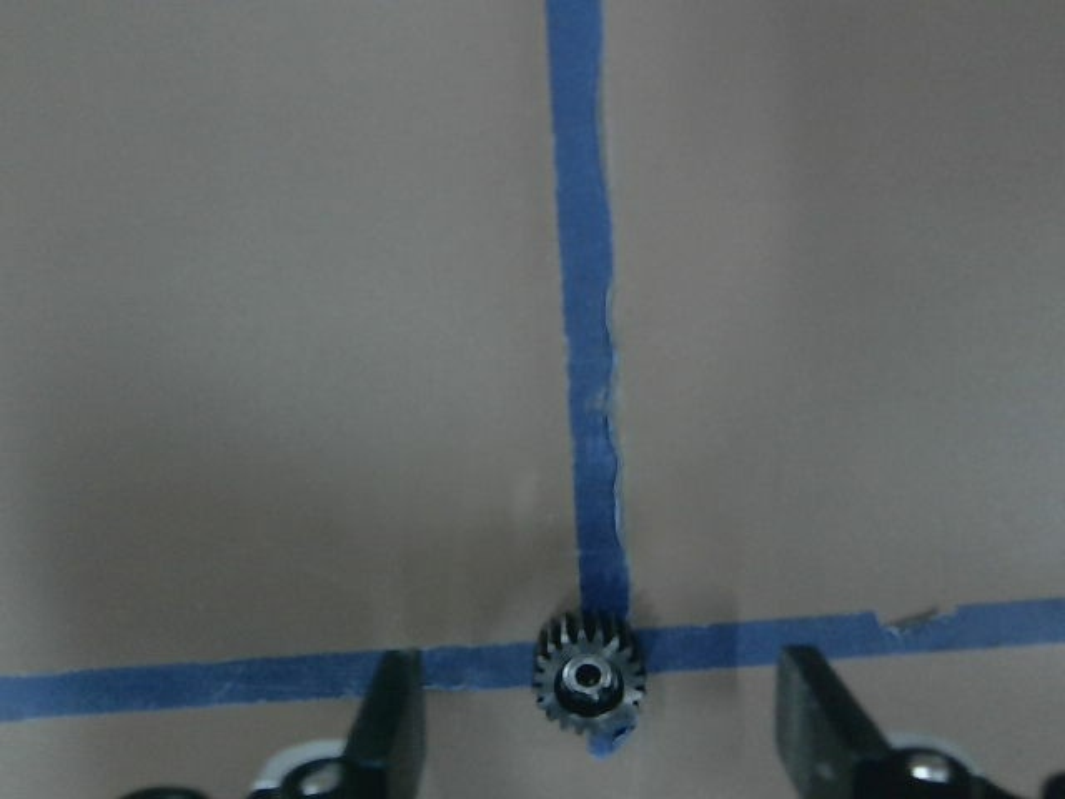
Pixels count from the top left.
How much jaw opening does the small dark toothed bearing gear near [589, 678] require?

2.2 cm.

